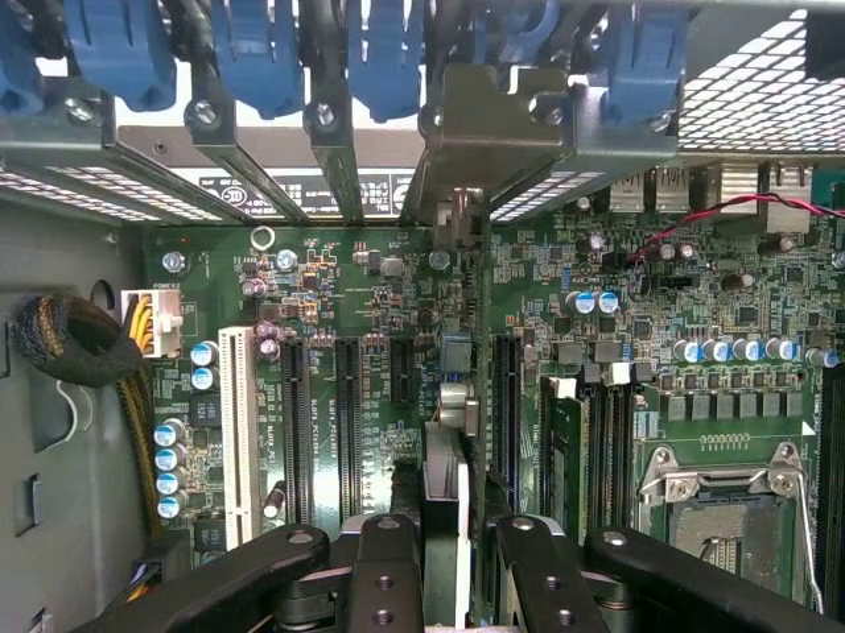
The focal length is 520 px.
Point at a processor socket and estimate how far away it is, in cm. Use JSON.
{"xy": [718, 508], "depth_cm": 21.7}
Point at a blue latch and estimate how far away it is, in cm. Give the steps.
Pixel: (384, 52)
Edges: (347, 61), (420, 61)
Apparent span = 420 - 347 = 73 px
Actual span ≈ 1.1 cm
Depth = focal length · actual span / apparent span = 520 · 1.1 / 73 = 7.8 cm
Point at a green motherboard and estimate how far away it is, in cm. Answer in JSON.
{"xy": [357, 278], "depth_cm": 20.1}
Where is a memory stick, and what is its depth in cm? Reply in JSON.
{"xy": [565, 449], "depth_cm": 19.1}
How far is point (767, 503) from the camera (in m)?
0.219
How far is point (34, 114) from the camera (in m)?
0.085
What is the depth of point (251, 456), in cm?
19.3
